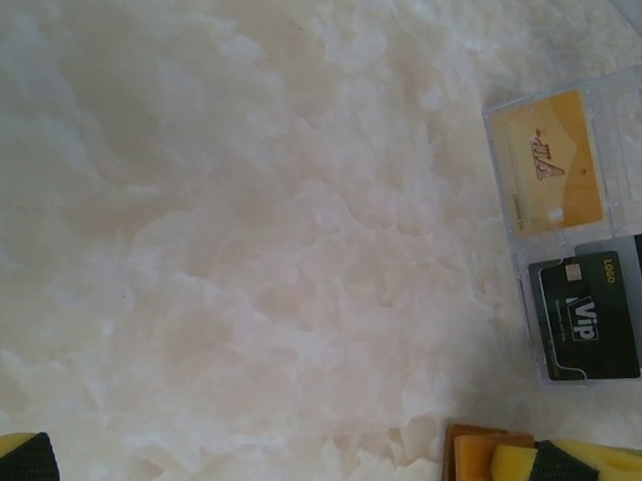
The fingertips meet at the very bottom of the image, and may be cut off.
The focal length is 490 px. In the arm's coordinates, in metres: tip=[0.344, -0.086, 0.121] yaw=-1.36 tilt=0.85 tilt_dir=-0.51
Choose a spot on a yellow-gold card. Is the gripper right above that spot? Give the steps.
Yellow-gold card: pixel (542, 143)
Spot straight below the gripper: (118, 408)
Offset right in the picture ~ 0.254 m
Offset up in the picture ~ 0.158 m
Picture right, in the arm's axes = (cos(yaw), sin(yaw)) = (cos(-1.36), sin(-1.36)) = (0.209, -0.978)
Picture up, in the arm's axes = (-sin(yaw), cos(yaw)) = (0.978, 0.209)
Move = offset right * picture right + offset up * picture up = 0.254 * (0.209, -0.978) + 0.158 * (0.978, 0.209) = (0.208, -0.215) m
Goal = tip + move = (0.344, -0.086) + (0.208, -0.215) = (0.552, -0.301) m
Distance to move = sqrt(0.208**2 + (-0.215)**2) = 0.299 m
Lined up (within 0.02 m)? 0.299 >= 0.02, so no
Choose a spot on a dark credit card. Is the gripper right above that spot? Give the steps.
Dark credit card: pixel (578, 290)
Spot straight below the gripper: (118, 408)
Offset right in the picture ~ 0.289 m
Offset up in the picture ~ 0.063 m
Picture right, in the arm's axes = (cos(yaw), sin(yaw)) = (cos(-1.36), sin(-1.36)) = (0.209, -0.978)
Picture up, in the arm's axes = (-sin(yaw), cos(yaw)) = (0.978, 0.209)
Move = offset right * picture right + offset up * picture up = 0.289 * (0.209, -0.978) + 0.063 * (0.978, 0.209) = (0.122, -0.269) m
Goal = tip + move = (0.344, -0.086) + (0.122, -0.269) = (0.466, -0.355) m
Distance to move = sqrt(0.122**2 + (-0.269)**2) = 0.295 m
Lined up (within 0.02 m)? 0.295 >= 0.02, so no
